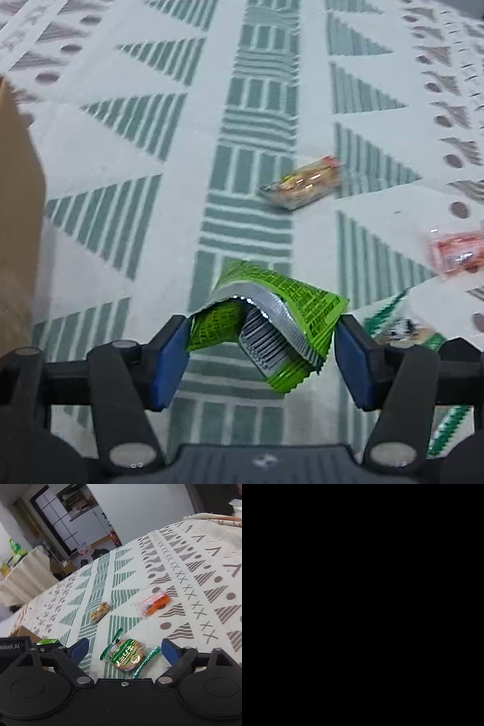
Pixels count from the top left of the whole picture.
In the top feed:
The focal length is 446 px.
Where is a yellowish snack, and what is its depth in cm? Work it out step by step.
Location: (305, 182)
Edges: (296, 169), (311, 203)
Apparent size = sqrt((311 - 296)^2 + (203 - 169)^2) = 37 px
Actual size ≈ 2.2 cm
Depth = focal length * actual size / apparent size = 446 * 2.2 / 37 = 26.5 cm
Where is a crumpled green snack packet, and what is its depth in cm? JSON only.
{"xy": [269, 316], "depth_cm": 13.6}
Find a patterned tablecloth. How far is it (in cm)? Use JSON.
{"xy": [150, 59], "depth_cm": 32.2}
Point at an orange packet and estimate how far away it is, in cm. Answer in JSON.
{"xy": [467, 251], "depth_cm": 28.5}
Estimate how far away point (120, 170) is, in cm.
25.7
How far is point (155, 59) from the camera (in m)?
0.324
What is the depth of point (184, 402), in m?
0.193
